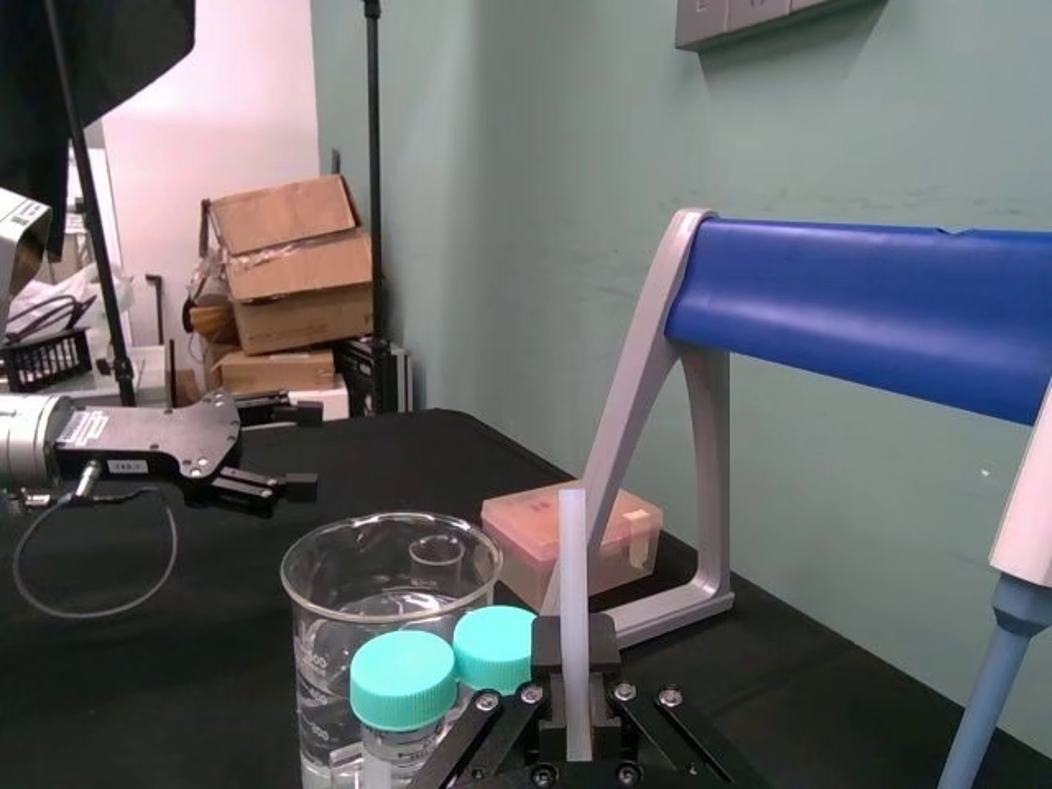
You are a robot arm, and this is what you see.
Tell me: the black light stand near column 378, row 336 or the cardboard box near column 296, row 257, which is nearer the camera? the black light stand
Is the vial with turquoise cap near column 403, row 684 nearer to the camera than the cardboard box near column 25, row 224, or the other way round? the vial with turquoise cap
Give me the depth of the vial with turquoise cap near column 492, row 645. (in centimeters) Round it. 22 cm
